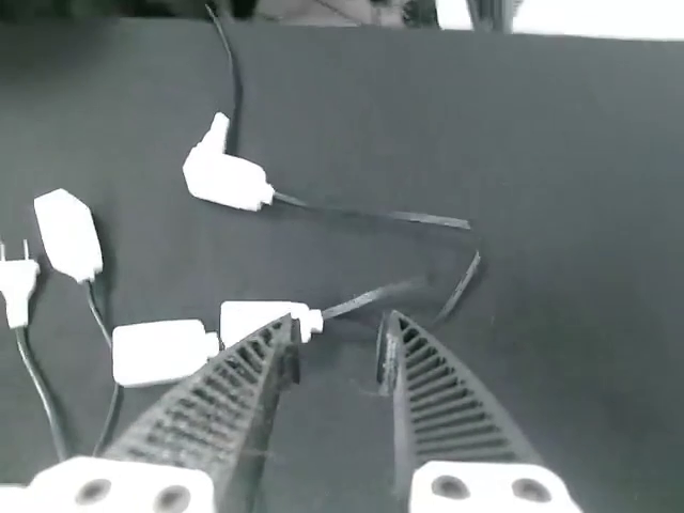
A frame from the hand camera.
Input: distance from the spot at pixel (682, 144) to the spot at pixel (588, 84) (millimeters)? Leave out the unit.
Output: 76
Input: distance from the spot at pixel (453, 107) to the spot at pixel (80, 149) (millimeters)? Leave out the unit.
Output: 258
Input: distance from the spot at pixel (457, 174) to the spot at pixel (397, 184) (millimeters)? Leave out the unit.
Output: 42
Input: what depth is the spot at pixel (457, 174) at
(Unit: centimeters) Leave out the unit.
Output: 32.7
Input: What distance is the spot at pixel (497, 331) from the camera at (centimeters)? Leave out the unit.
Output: 29.1
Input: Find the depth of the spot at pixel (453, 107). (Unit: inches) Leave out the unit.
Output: 13.6
